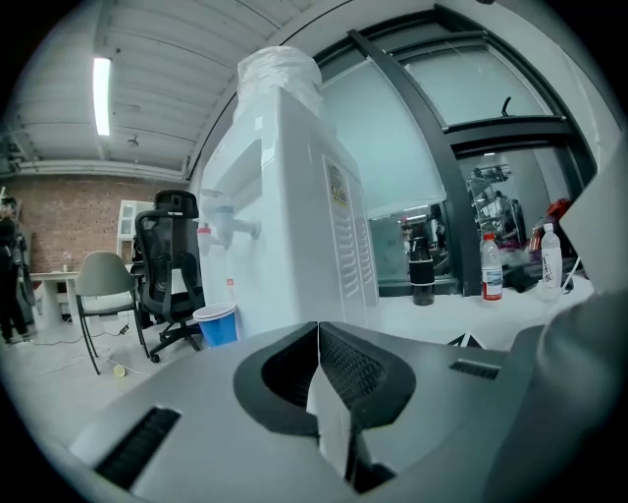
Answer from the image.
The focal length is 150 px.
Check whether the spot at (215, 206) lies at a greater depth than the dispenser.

Yes.

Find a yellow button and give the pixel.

This image doesn't seem to have a yellow button in it.

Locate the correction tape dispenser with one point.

I don't see any correction tape dispenser in this image.

